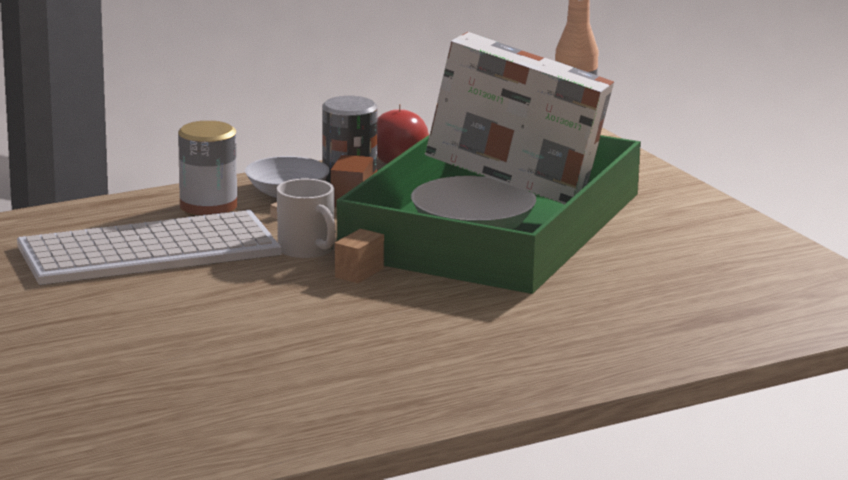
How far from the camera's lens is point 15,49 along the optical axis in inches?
169.75

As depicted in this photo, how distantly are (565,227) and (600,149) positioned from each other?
0.908 ft

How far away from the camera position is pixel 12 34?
4.31 metres

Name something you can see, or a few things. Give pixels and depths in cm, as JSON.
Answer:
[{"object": "can", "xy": [207, 168], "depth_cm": 281.7}, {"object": "bowl", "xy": [474, 201], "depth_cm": 286.3}]

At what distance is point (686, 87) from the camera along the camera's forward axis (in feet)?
19.29

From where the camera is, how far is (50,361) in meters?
2.43

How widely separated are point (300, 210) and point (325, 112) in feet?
0.85

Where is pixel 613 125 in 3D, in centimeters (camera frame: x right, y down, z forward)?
(47.7, -28.8, 557.7)

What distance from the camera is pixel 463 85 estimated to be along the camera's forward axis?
280.9 cm

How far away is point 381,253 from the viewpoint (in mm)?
2687

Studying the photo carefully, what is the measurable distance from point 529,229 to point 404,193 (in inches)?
6.96

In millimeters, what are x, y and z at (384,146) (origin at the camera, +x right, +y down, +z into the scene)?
(-54, -127, 3004)

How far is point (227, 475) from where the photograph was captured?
219.4 cm

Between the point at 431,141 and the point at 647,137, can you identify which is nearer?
the point at 431,141

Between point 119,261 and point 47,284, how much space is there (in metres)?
0.09

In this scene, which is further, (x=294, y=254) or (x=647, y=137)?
(x=647, y=137)

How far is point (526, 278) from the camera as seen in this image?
8.628 ft
